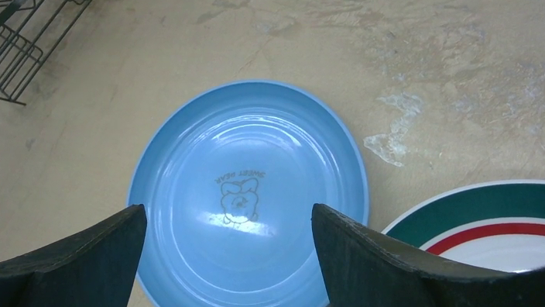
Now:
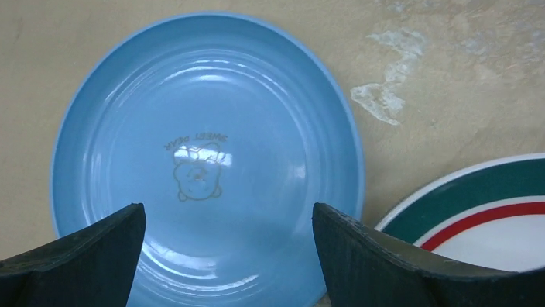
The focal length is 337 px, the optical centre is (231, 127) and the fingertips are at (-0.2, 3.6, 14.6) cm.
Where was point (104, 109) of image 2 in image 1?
[170, 152]
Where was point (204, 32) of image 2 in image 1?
[250, 95]
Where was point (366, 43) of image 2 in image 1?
[375, 103]
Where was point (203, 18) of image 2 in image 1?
[250, 85]
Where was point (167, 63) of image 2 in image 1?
[221, 118]
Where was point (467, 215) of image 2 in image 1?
[455, 233]
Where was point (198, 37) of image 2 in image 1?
[245, 99]
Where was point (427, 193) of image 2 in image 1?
[417, 210]
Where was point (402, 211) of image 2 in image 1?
[397, 224]
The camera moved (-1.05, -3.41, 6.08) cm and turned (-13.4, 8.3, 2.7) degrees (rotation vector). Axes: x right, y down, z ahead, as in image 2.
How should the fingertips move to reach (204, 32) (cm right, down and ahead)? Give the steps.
In image 1: (250, 95)
Lens distortion: small
Corrected for the turn = (250, 95) rotated by (13.4, -8.3, -2.7) degrees = (197, 12)
Disparity in y = 12 - 32 = -20 px
Pixels from centre = 12 - 127 = -115 px
Depth = (focal length × move down - pixels from centre × move ahead) / disparity = (337 × (-3.41) - (-115) × 6.08) / (-20) = (-1149.17 - (-699.2)) / (-20) = -449.97 / (-20) = 22.5 cm
Right of the camera = (x - centre x) × depth / focal length = (204 - 231) × 22.5 / 337 = -1.8 cm
Down from the camera = (y - centre y) × depth / focal length = (32 - 127) × 22.5 / 337 = -6.3 cm
Offset = (right, down, depth) - fingertips = (-1.8, -6.3, 22.5) - (-0.2, 3.6, 14.6) = (-1.6, -9.9, 7.9) cm
Would closing now pinch that exact spot? no
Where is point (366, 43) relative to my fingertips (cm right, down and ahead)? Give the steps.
In image 1: (375, 103)
Lens distortion: small
Corrected for the turn = (375, 103) rotated by (13.4, -8.3, -2.7) degrees = (322, 18)
Disparity in x = 322 - 366 = -44 px
Pixels from centre = 322 - 231 = 91 px
Depth = (focal length × move right - pixels from centre × move ahead) / disparity = (337 × (-1.05) - 91 × 6.08) / (-44) = (-353.85 - 553.28) / (-44) = -907.13 / (-44) = 20.6 cm
Right of the camera = (x - centre x) × depth / focal length = (366 - 231) × 20.6 / 337 = 8.3 cm
Down from the camera = (y - centre y) × depth / focal length = (43 - 127) × 20.6 / 337 = -5.1 cm
Offset = (right, down, depth) - fingertips = (8.3, -5.1, 20.6) - (-0.2, 3.6, 14.6) = (8.5, -8.7, 6.0) cm
Would closing now pinch that exact spot? no
